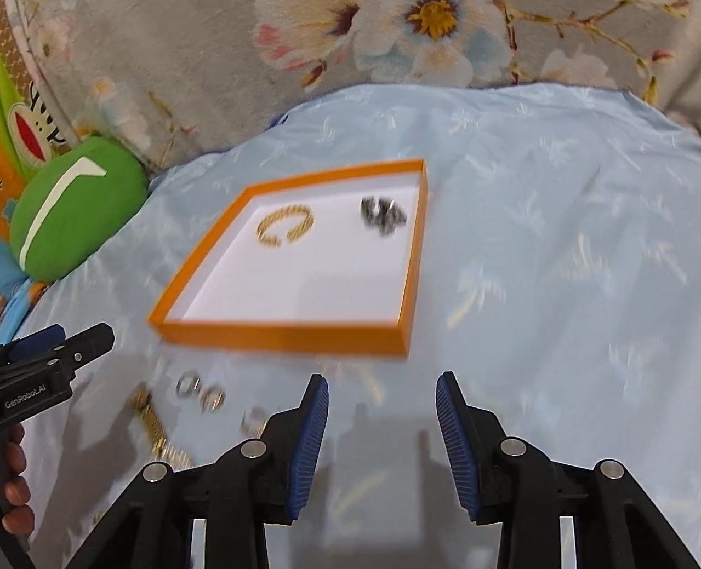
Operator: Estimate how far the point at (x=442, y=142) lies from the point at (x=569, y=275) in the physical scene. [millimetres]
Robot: 224 millimetres
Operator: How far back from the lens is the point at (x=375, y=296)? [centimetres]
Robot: 24 centimetres
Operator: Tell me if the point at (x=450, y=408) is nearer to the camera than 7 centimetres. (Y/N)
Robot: N
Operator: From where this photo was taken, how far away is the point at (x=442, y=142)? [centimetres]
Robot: 35 centimetres
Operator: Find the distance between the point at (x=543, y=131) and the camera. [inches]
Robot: 12 inches
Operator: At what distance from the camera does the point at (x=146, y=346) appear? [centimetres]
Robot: 27 centimetres
